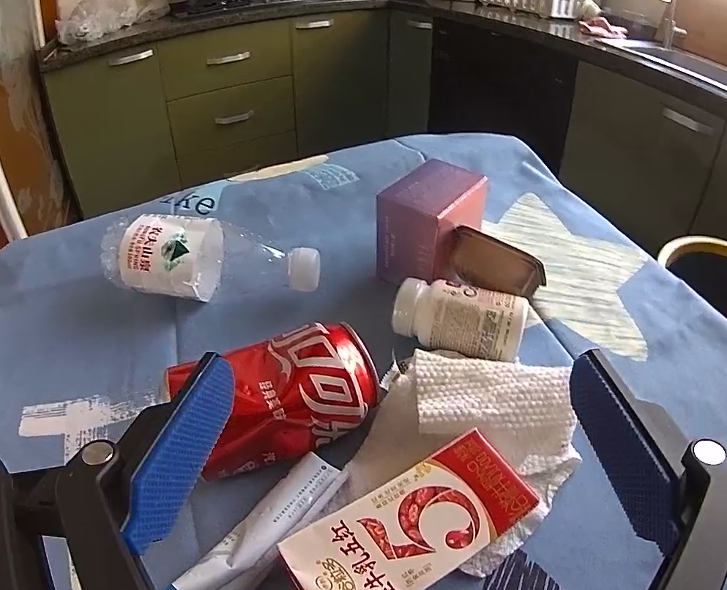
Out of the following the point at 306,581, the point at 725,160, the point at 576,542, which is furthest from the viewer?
the point at 725,160

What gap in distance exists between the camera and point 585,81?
0.886 m

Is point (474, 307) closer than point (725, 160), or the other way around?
point (474, 307)

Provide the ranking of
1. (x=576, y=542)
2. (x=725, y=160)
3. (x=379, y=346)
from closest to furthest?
(x=576, y=542) → (x=379, y=346) → (x=725, y=160)

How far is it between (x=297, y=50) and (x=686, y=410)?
1.554 m

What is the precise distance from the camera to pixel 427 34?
51.86 inches

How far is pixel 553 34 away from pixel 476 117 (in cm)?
40.9

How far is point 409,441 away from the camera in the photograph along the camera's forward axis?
0.775 ft

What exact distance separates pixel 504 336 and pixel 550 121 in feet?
3.232

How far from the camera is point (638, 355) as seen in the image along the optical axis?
0.291 metres

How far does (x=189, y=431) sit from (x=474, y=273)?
24.3cm

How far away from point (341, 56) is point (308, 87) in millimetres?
169

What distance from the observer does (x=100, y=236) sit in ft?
1.274

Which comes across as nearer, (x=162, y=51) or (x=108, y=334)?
(x=108, y=334)

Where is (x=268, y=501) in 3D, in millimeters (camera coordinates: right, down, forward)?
(-49, 105, 210)

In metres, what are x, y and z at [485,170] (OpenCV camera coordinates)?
(0.135, -0.137, 0.474)

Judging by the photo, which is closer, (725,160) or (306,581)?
(306,581)

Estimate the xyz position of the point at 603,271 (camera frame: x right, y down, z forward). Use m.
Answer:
(0.214, -0.016, 0.364)

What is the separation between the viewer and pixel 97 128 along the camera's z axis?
123.5 centimetres

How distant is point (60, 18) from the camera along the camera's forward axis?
1257 mm

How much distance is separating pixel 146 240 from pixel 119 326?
2.92 inches

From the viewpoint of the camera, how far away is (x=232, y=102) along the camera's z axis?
1417mm

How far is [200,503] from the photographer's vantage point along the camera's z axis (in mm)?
226
